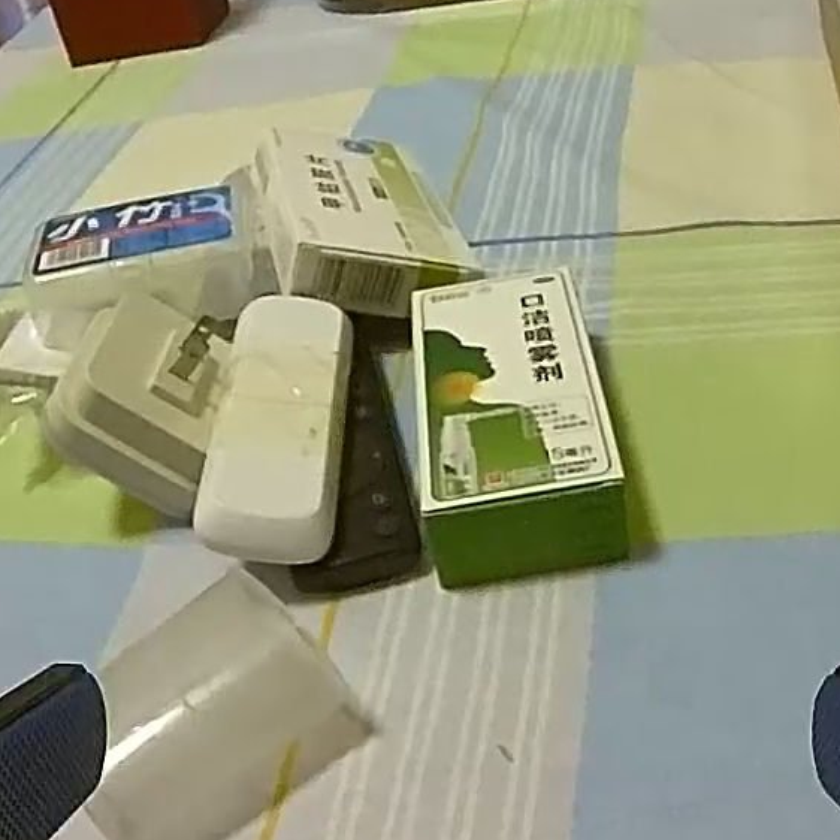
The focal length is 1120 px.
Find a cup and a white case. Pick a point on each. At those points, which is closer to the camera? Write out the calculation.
Cup: pixel (223, 725), depth ≈ 29.0 cm
White case: pixel (275, 449), depth ≈ 32.8 cm
Depths: 29.0 < 32.8
Answer: cup
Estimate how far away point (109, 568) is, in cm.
34.6
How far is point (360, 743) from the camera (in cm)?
27.9
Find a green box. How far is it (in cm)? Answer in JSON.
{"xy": [522, 434], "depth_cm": 31.6}
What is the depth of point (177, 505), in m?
0.348
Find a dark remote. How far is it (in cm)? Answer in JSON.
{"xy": [372, 493], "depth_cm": 33.4}
